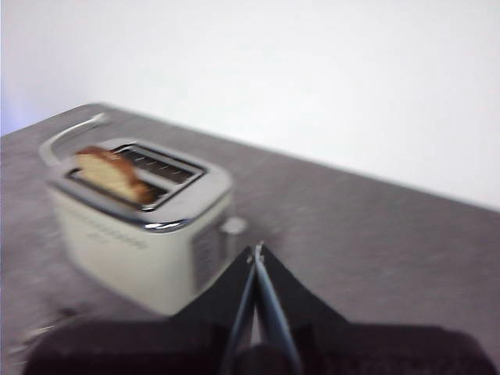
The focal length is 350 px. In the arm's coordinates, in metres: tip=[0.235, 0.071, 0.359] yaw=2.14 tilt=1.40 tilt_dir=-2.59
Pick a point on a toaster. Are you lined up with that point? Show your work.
Toaster: pixel (136, 223)
Going straight down, the gripper lands: below the image
Error right in the image ≈ -0.126 m
Error up in the image ≈ 0.240 m
Image right, in the arm's axes = (cos(yaw), sin(yaw)) = (cos(2.14), sin(2.14)) = (-0.539, 0.842)
Image up, in the arm's axes = (-sin(yaw), cos(yaw)) = (-0.842, -0.539)
Move = error right × image right + error up × image up = -0.126 × (-0.539, 0.842) + 0.240 × (-0.842, -0.539) = (-0.134, -0.235) m
Goal = tip + move = (0.235, 0.071) + (-0.134, -0.235) = (0.101, -0.164) m
Length of the move = √((-0.134)² + (-0.235)²) = 0.271 m
Lined up (within 0.02 m)? 0.271 ≥ 0.02, so no
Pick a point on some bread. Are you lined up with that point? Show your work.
Bread: pixel (111, 175)
Going straight down, the gripper lands: below the image
Error right in the image ≈ -0.167 m
Error up in the image ≈ 0.291 m
Image right, in the arm's axes = (cos(yaw), sin(yaw)) = (cos(2.14), sin(2.14)) = (-0.539, 0.842)
Image up, in the arm's axes = (-sin(yaw), cos(yaw)) = (-0.842, -0.539)
Move = error right × image right + error up × image up = -0.167 × (-0.539, 0.842) + 0.291 × (-0.842, -0.539) = (-0.155, -0.297) m
Goal = tip + move = (0.235, 0.071) + (-0.155, -0.297) = (0.080, -0.226) m
Length of the move = √((-0.155)² + (-0.297)²) = 0.335 m
Lined up (within 0.02 m)? 0.335 ≥ 0.02, so no
